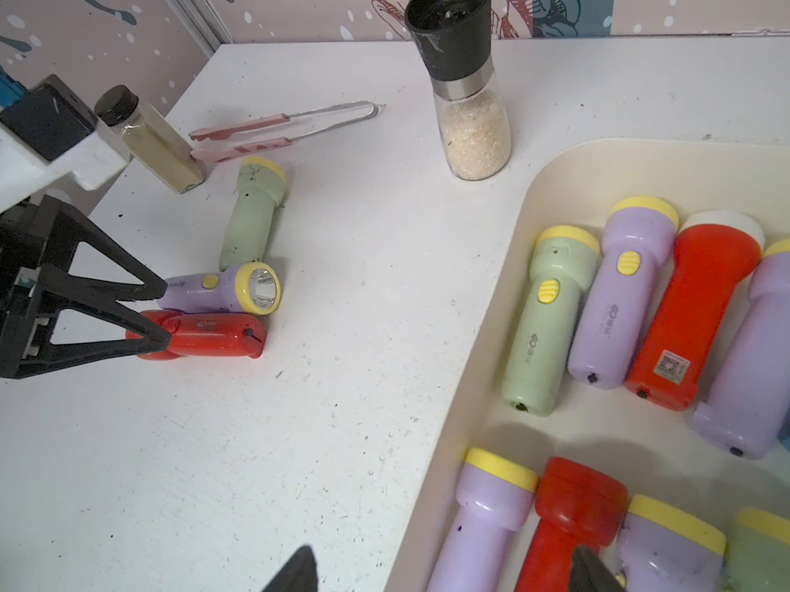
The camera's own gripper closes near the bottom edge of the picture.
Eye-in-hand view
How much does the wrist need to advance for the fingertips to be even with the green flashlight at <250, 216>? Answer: 338 millimetres
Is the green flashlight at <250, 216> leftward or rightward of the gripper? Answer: left
